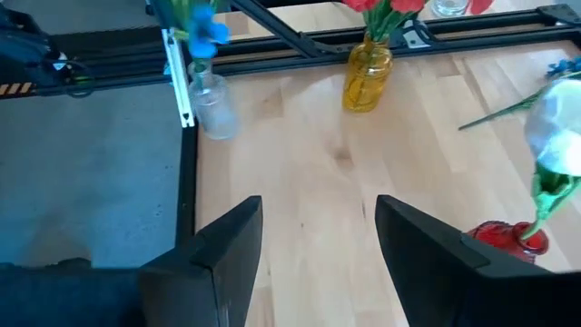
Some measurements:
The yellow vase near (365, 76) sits 43.7 centimeters from the camera.
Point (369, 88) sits 45.5 centimeters from the camera.
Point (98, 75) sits 53.9 centimeters from the camera.
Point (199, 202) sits 43.1 centimeters from the camera.
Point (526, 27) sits 57.7 centimeters from the camera.
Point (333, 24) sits 61.3 centimeters from the camera.
